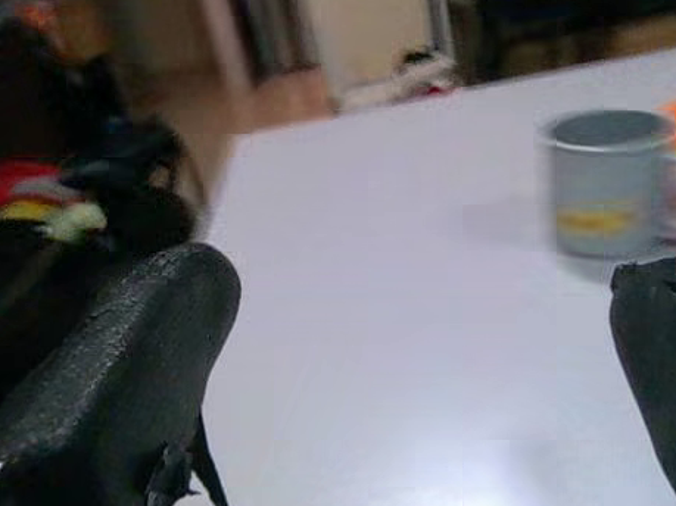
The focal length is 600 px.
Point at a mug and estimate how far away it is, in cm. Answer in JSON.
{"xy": [622, 187], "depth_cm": 34.8}
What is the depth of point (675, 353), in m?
0.081
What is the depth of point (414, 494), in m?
0.255
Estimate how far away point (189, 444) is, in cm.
8.6
